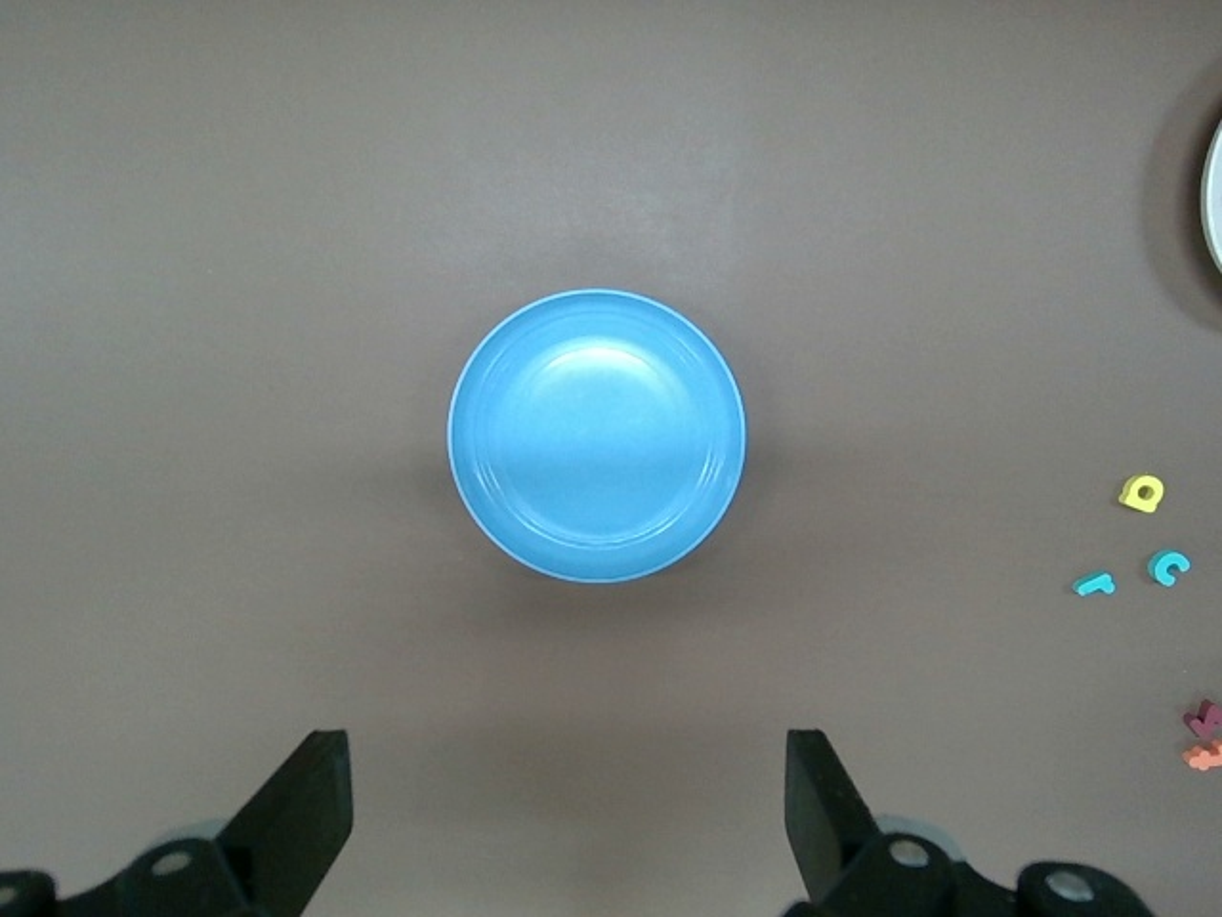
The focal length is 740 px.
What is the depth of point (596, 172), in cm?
48.2
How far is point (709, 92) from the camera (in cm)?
47.3
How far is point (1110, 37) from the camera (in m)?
0.469
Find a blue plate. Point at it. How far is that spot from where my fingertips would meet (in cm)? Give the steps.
Where the fingertips would meet: pixel (570, 746), depth ≈ 16.4 cm
Blue plate: pixel (600, 425), depth ≈ 50.7 cm
Ahead = object depth − fingertip depth = 50.7 − 16.4 = 34.3 cm
Right of the fingertips ≈ -0.1 cm
Down from the fingertips ≈ -9.1 cm
Total distance = √(ahead² + right² + down²) = √(34.3² + (-0.1)² + (-9.1)²) = 35.5 cm
